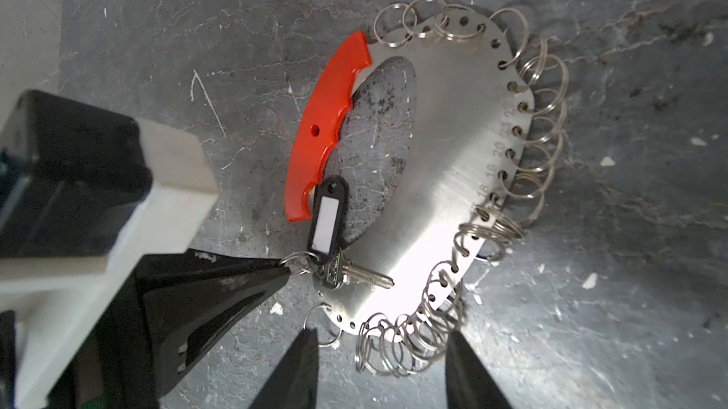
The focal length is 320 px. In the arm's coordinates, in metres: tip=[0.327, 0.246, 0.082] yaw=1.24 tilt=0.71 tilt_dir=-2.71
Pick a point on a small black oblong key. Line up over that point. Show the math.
Small black oblong key: at (332, 192)
Where the gripper would land: (459, 277)
Error right in the picture ≈ -0.078 m
Error up in the picture ≈ 0.036 m
Picture right, in the arm's axes = (cos(yaw), sin(yaw)) = (cos(1.24), sin(1.24)) = (0.325, 0.946)
Picture up, in the arm's axes = (-sin(yaw), cos(yaw)) = (-0.946, 0.325)
Move = error right × picture right + error up × picture up = -0.078 × (0.325, 0.946) + 0.036 × (-0.946, 0.325) = (-0.059, -0.062) m
Goal = tip + move = (0.327, 0.246) + (-0.059, -0.062) = (0.268, 0.184) m
Length of the move = √((-0.059)² + (-0.062)²) = 0.086 m
Lined up before the move (within 0.02 m)? 0.086 ≥ 0.02, so no
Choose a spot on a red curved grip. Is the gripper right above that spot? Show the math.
Red curved grip: at (329, 105)
Where the gripper would land: (459, 277)
Error right in the picture ≈ -0.078 m
Error up in the picture ≈ 0.085 m
Picture right, in the arm's axes = (cos(yaw), sin(yaw)) = (cos(1.24), sin(1.24)) = (0.325, 0.946)
Picture up, in the arm's axes = (-sin(yaw), cos(yaw)) = (-0.946, 0.325)
Move = error right × picture right + error up × picture up = -0.078 × (0.325, 0.946) + 0.085 × (-0.946, 0.325) = (-0.106, -0.046) m
Goal = tip + move = (0.327, 0.246) + (-0.106, -0.046) = (0.221, 0.200) m
Length of the move = √((-0.106)² + (-0.046)²) = 0.116 m
Lined up (within 0.02 m)? 0.116 ≥ 0.02, so no
